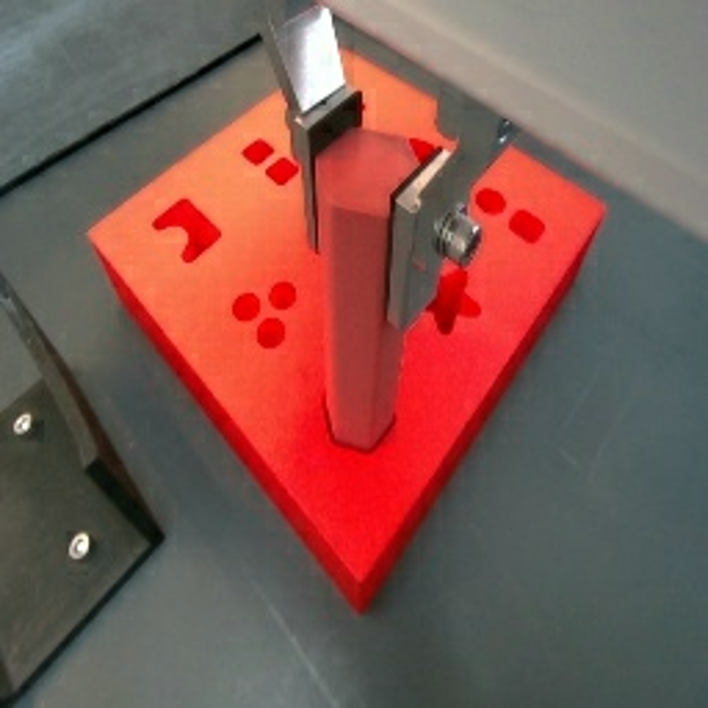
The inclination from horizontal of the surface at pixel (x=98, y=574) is 1 degree.
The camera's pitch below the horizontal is 54 degrees.
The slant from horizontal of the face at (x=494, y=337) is 1 degree.
